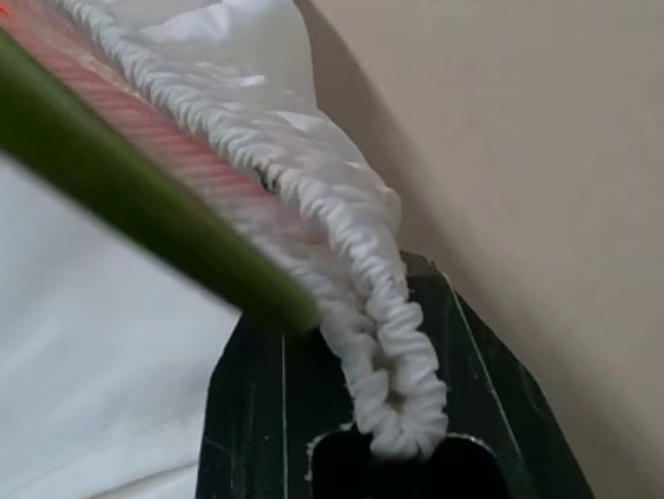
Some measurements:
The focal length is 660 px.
Which object, the spot at x=223, y=414 or the spot at x=397, y=161, has more distance to the camera? The spot at x=397, y=161.
Give the depth of the spot at x=467, y=141 relative to the camera. In cm, please. Round it. 17 centimetres.
What is the distance between the camera and the spot at x=429, y=188? In cm, please. Round it. 16 centimetres.
